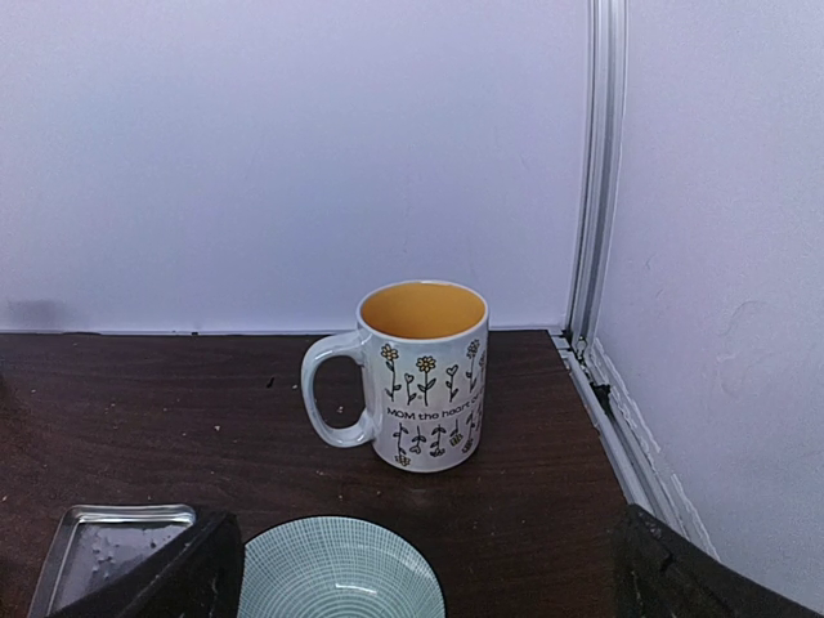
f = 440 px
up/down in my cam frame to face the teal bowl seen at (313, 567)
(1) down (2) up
1
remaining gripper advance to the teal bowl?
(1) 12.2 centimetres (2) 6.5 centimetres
2
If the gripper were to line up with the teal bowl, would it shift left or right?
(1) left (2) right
1
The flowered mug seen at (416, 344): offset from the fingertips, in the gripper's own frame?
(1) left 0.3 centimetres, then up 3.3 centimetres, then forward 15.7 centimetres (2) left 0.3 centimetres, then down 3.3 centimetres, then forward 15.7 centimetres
2
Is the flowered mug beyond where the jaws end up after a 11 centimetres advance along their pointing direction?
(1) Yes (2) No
1
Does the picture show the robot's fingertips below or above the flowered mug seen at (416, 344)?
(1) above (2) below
2
